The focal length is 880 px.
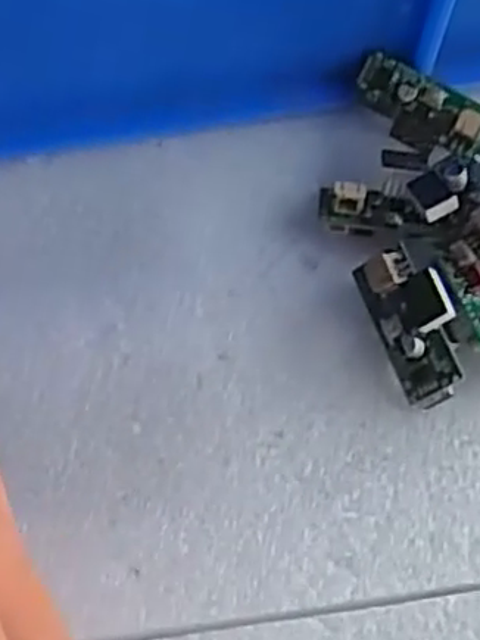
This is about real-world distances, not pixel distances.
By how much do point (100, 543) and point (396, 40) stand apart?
5.85 inches

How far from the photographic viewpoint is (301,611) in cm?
18.4

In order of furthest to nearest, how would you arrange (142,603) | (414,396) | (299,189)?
(299,189) > (414,396) > (142,603)

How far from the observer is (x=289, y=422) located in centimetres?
20.4

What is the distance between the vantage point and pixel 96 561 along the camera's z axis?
0.19 meters

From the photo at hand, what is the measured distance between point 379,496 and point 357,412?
0.02 m

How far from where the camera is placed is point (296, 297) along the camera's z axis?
21.9 centimetres

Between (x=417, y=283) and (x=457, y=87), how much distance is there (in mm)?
71

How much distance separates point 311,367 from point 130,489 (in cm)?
5.2

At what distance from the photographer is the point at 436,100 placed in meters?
0.24

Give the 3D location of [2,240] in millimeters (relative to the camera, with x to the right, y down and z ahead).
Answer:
(-61, -20, 225)

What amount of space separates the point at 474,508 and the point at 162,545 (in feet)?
0.23

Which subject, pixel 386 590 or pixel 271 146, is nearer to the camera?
pixel 386 590

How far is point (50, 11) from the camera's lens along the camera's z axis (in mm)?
210

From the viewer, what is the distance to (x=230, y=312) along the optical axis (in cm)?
21.7

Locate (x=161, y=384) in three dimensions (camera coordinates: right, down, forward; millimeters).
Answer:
(-19, 16, 207)

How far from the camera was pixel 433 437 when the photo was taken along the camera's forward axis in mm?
205

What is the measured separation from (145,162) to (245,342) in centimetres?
5.9

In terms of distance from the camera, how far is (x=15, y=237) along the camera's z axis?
0.23 m

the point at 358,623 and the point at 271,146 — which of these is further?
the point at 271,146

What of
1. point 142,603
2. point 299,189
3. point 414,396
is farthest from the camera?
point 299,189

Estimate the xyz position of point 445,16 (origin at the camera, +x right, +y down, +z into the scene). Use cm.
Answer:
(5.2, -7.7, 23.6)
